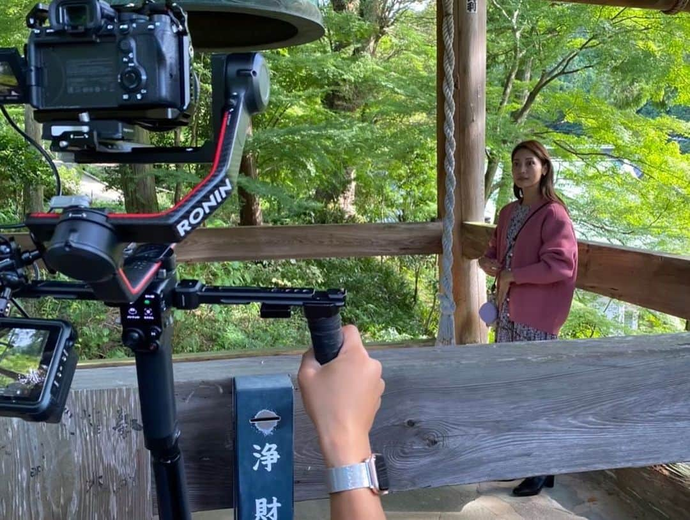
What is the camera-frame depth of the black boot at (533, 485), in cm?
255.7
